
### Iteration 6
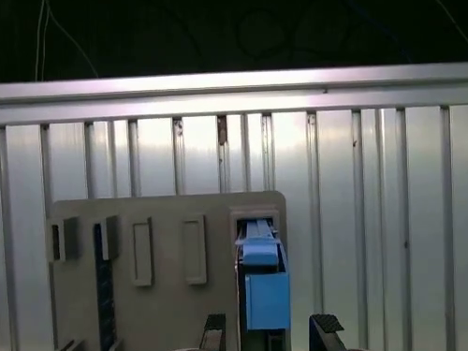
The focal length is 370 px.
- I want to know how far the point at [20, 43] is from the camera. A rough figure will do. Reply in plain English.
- The camera's distance to the point at [20, 43] comes out to 119 cm.
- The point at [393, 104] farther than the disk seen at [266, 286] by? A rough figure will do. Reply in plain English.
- Taking the disk seen at [266, 286] as the reference, the point at [393, 104] is farther away by 16 cm.
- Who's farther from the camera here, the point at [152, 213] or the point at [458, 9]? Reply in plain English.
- Of the point at [152, 213] and the point at [458, 9], the more remote from the camera is the point at [458, 9].
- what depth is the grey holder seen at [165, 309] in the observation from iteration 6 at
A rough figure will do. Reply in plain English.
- The estimated depth of the grey holder seen at [165, 309] in the observation from iteration 6 from the camera is 33 cm.
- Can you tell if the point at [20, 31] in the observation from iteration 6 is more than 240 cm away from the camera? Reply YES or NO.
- NO

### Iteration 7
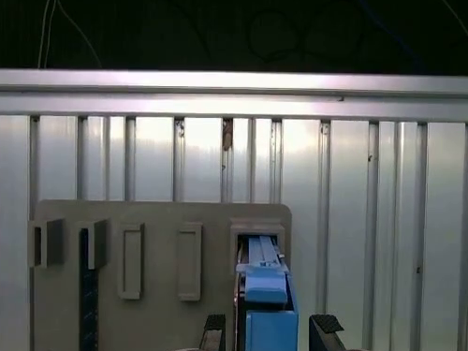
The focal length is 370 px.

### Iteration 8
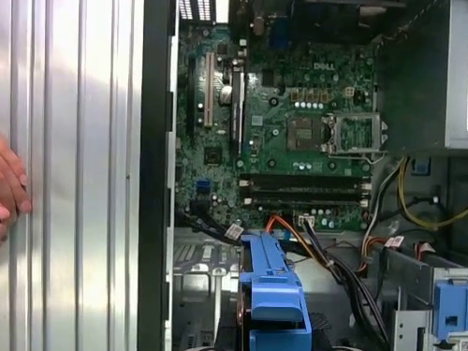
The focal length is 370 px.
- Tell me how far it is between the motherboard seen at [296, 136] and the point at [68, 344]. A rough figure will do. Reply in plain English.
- From the motherboard seen at [296, 136] to the point at [68, 344] it is 38 cm.
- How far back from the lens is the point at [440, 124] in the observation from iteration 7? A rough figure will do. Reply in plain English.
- The point at [440, 124] in the observation from iteration 7 appears at a camera distance of 30 cm.
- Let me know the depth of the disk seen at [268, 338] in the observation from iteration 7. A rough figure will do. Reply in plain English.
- The photo places the disk seen at [268, 338] in the observation from iteration 7 at a depth of 14 cm.
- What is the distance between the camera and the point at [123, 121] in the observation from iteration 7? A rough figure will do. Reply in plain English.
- The z-distance from the camera to the point at [123, 121] in the observation from iteration 7 is 31 cm.
